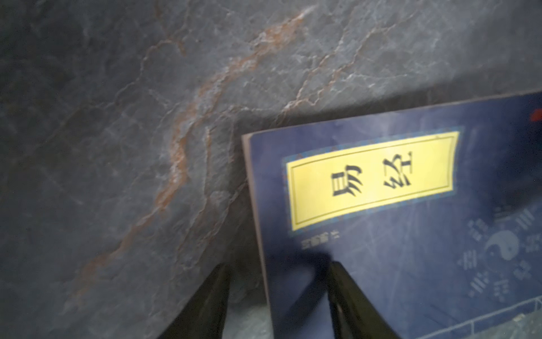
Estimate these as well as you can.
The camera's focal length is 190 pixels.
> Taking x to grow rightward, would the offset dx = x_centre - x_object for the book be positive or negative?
Negative.
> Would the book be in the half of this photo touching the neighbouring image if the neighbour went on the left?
No.
